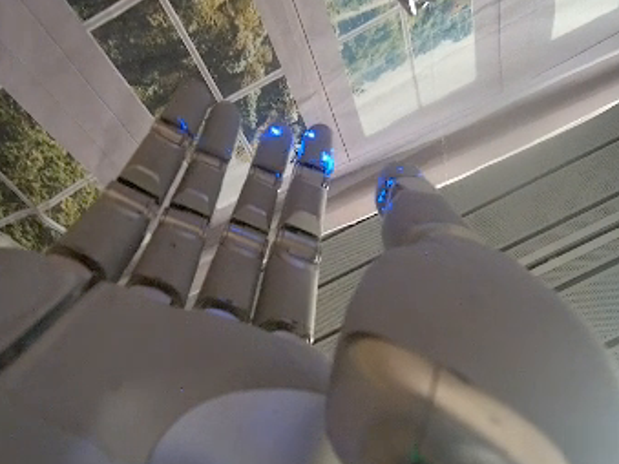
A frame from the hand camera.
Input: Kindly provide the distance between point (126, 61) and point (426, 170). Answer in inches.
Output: approximately 23.9 in
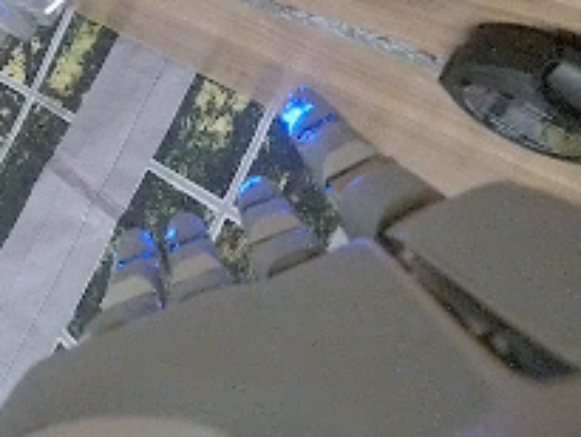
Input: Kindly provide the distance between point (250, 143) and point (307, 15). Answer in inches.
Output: approximately 12.5 in
